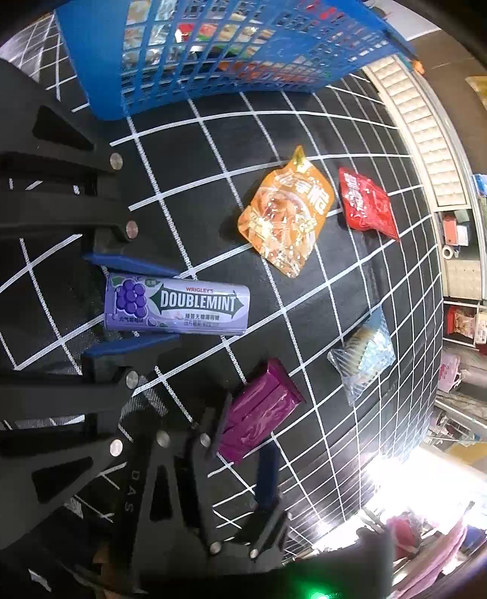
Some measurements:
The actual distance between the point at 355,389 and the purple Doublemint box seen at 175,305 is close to 16 centimeters.
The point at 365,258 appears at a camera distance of 18 centimeters.
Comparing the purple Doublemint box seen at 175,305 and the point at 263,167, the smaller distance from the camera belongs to the purple Doublemint box seen at 175,305.
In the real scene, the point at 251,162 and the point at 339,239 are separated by 9 centimeters, point to point.
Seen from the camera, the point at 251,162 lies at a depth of 13 centimeters.
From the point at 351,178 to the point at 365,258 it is 7 centimeters.
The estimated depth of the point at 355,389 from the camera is 17 centimeters.
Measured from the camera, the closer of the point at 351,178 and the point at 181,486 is the point at 181,486.
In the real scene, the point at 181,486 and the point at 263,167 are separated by 19 centimeters, point to point.
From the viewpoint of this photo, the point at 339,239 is 16 centimeters away.
